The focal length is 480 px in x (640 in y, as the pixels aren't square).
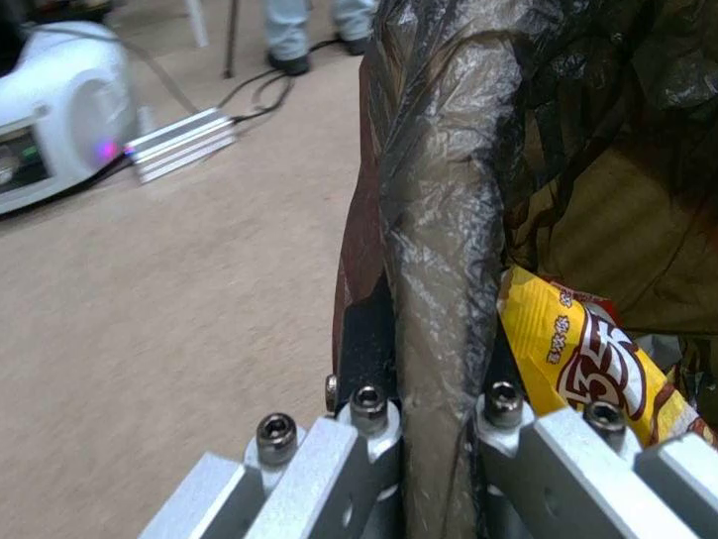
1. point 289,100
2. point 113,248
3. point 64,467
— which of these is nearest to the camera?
point 64,467

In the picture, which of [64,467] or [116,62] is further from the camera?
[116,62]

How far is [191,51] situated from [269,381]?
1519mm

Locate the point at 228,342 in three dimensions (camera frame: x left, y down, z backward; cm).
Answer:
(20.9, 8.7, -78.3)

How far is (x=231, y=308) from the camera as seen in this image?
83.8 cm

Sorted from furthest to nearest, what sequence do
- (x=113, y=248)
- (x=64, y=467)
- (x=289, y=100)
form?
(x=289, y=100) > (x=113, y=248) > (x=64, y=467)

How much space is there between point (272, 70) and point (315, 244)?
0.876 m

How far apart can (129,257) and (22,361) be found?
234mm

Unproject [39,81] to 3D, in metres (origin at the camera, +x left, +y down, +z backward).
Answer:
(0.721, -0.318, -1.091)

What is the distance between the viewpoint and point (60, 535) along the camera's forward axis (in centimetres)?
59.7

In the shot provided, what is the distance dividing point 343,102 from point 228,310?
2.284ft

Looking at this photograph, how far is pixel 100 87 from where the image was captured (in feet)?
3.906

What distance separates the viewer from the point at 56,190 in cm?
115.2

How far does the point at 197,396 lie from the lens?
71.6 centimetres

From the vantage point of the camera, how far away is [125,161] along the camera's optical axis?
4.198ft

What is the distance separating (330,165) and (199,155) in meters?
0.363

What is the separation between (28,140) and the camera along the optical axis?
42.86 inches

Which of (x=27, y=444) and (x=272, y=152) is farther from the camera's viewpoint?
(x=272, y=152)

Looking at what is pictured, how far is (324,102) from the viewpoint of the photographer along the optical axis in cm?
138.5

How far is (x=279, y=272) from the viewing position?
2.900 ft

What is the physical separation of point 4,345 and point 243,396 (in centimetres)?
46.6

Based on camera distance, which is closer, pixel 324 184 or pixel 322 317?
pixel 322 317

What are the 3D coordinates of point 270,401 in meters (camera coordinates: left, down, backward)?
(0.124, 0.140, -0.690)
